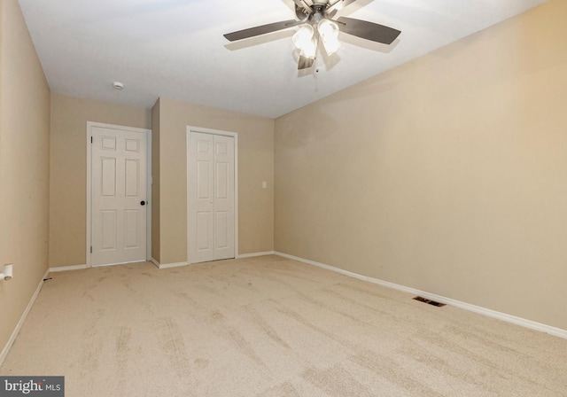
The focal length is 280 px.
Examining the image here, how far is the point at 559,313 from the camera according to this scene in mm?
2084

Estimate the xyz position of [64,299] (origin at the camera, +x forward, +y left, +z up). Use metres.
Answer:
(2.81, 2.17, -1.00)

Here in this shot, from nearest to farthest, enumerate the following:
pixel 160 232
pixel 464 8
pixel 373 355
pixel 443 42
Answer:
1. pixel 373 355
2. pixel 464 8
3. pixel 443 42
4. pixel 160 232

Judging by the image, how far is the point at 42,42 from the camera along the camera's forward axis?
2656 mm

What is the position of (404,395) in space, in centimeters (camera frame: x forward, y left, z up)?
(145, -62, -101)

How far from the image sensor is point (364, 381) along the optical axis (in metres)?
1.56

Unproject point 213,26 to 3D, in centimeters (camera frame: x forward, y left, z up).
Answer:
(243, 60, 148)

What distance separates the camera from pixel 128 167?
4398 millimetres

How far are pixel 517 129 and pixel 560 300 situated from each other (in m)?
1.33

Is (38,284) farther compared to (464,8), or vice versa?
(38,284)

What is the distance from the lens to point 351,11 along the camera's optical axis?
2.26m

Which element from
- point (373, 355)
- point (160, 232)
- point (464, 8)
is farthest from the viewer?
point (160, 232)

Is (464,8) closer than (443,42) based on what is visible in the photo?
Yes

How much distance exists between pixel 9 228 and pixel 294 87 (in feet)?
10.4

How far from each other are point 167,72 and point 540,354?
4.14 metres

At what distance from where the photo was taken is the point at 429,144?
9.39 feet

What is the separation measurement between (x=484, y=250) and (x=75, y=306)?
3.72m

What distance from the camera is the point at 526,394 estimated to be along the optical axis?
57.7 inches

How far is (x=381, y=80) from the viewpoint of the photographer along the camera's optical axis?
3.29 meters

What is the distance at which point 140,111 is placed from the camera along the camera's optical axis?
4.49 m

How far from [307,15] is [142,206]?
384cm

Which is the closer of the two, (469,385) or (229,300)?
(469,385)

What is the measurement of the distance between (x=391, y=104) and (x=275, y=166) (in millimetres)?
2430
